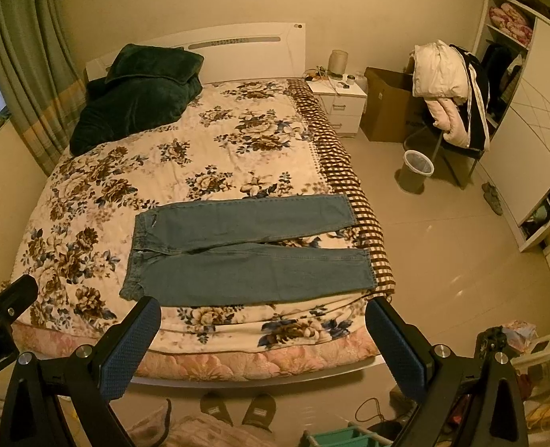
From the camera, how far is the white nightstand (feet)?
about 5.6 feet

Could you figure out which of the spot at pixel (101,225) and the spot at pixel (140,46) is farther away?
the spot at pixel (140,46)

